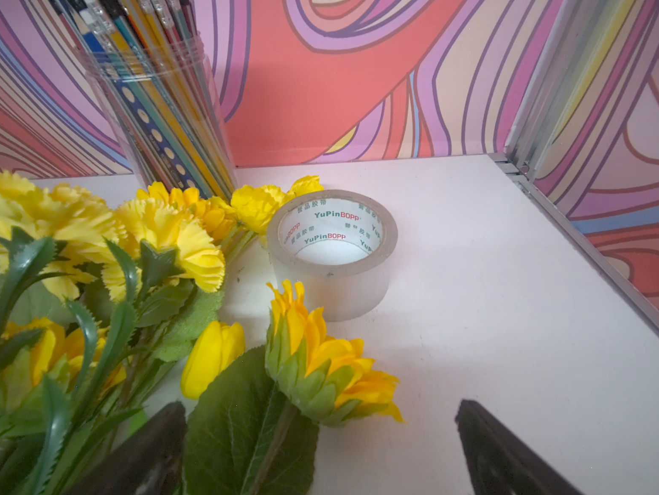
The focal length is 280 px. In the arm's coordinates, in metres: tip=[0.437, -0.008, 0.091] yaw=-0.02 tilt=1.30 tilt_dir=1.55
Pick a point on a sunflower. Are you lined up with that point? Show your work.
Sunflower: at (327, 361)
Where the gripper would land if it went straight down: (327, 481)
Gap right in the picture ~ 0.000 m
Gap up in the picture ~ 0.027 m
Picture right, in the arm's axes = (cos(yaw), sin(yaw)) = (cos(-0.02), sin(-0.02)) = (1.000, -0.020)
Picture up, in the arm's axes = (-sin(yaw), cos(yaw)) = (0.020, 1.000)
Move = gap right * picture right + gap up * picture up = 0.000 * (1.000, -0.020) + 0.027 * (0.020, 1.000) = (0.001, 0.027) m
Target = tip + move = (0.437, -0.008) + (0.001, 0.027) = (0.438, 0.019) m
Distance to move = sqrt(0.001**2 + 0.027**2) = 0.027 m
Lined up (within 0.02 m)? 0.027 >= 0.02, so no
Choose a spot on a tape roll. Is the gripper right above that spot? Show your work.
Tape roll: at (331, 252)
Where the gripper would land if it went straight down: (327, 481)
Gap right in the picture ~ 0.005 m
Gap up in the picture ~ 0.158 m
Picture right, in the arm's axes = (cos(yaw), sin(yaw)) = (cos(-0.02), sin(-0.02)) = (1.000, -0.020)
Picture up, in the arm's axes = (-sin(yaw), cos(yaw)) = (0.020, 1.000)
Move = gap right * picture right + gap up * picture up = 0.005 * (1.000, -0.020) + 0.158 * (0.020, 1.000) = (0.008, 0.158) m
Target = tip + move = (0.437, -0.008) + (0.008, 0.158) = (0.445, 0.150) m
Distance to move = sqrt(0.008**2 + 0.158**2) = 0.158 m
Lined up (within 0.02 m)? 0.158 >= 0.02, so no
